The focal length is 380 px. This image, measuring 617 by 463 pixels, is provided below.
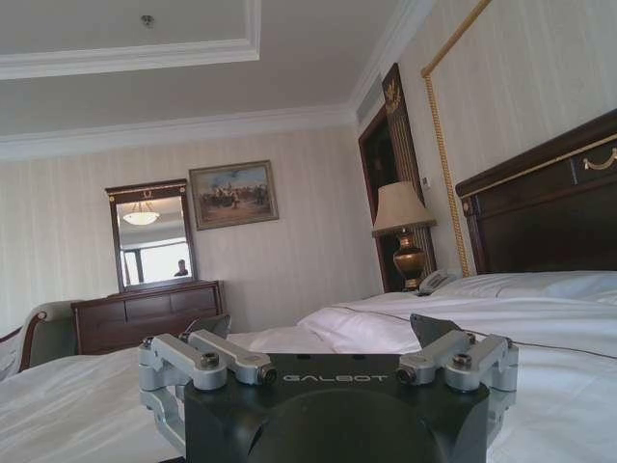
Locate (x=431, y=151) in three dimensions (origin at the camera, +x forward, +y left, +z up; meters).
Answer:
(2.373, -0.799, 0.521)

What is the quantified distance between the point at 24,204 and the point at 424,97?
3390 millimetres

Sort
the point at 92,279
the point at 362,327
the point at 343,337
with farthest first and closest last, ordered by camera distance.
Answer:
the point at 92,279, the point at 343,337, the point at 362,327

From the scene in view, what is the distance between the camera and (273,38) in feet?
8.404

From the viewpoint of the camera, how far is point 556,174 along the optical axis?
140.1cm

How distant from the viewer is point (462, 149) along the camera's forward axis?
203.7cm

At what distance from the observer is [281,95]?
3379 millimetres

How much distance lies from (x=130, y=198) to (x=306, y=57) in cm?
194.3

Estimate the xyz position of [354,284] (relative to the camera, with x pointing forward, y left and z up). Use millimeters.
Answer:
(3587, -473, -467)

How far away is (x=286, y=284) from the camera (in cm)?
351.0

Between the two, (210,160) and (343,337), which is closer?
(343,337)

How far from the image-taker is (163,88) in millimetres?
2945

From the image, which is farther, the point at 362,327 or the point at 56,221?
the point at 56,221

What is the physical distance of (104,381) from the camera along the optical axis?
997 millimetres

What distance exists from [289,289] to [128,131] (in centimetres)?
209.2

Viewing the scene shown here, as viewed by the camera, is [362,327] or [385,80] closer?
[362,327]

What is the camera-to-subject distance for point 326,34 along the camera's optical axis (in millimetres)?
2618

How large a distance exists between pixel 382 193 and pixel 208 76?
161.8cm

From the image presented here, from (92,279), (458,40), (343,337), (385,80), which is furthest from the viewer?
(92,279)

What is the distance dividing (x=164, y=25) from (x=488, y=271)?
96.34 inches

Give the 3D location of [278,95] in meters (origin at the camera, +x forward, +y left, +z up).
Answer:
(3.366, 0.234, 1.239)

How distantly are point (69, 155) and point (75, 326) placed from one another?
1.559 metres

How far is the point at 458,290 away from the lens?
5.046ft
